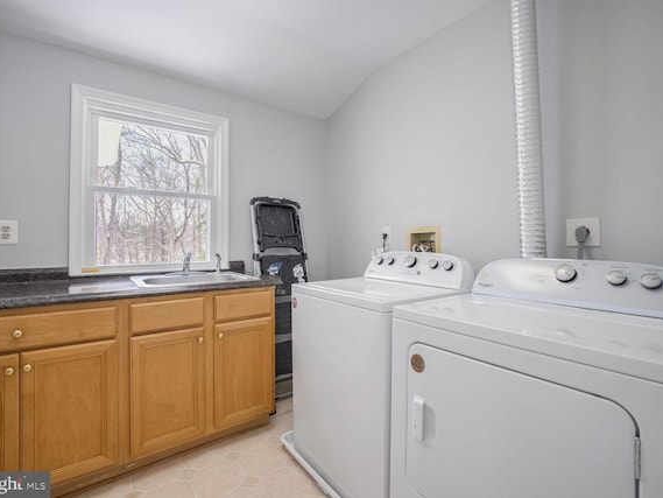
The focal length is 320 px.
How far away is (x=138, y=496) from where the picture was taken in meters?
1.48

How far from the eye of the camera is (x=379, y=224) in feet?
7.83

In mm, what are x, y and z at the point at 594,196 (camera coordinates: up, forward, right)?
(225, 1321, 1131)

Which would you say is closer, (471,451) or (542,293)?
(471,451)

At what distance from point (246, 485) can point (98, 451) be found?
706 millimetres

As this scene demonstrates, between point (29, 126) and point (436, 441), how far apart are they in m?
2.54

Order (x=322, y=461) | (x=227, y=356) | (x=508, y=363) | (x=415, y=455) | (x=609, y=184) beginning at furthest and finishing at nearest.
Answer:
(x=227, y=356) → (x=322, y=461) → (x=609, y=184) → (x=415, y=455) → (x=508, y=363)

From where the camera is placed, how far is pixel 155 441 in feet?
5.42

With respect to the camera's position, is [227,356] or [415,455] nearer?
[415,455]

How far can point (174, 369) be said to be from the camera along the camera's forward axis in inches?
67.2

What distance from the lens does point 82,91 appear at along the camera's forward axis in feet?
6.41

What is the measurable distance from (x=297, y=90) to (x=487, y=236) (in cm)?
183

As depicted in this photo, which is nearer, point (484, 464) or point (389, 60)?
point (484, 464)

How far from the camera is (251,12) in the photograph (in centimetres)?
181

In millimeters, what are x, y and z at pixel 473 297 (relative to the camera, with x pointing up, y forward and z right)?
(-206, 1313, 600)

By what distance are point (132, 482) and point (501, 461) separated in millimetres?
1691

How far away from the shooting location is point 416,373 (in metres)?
1.04

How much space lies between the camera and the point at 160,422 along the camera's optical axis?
1667 millimetres

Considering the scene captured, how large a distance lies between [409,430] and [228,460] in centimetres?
116

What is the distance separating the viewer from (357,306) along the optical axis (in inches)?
50.5

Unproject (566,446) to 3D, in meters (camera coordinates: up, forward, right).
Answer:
(-0.45, 0.70, 0.54)

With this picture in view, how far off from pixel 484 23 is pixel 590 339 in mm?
1735

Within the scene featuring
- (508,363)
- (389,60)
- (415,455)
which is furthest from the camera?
(389,60)
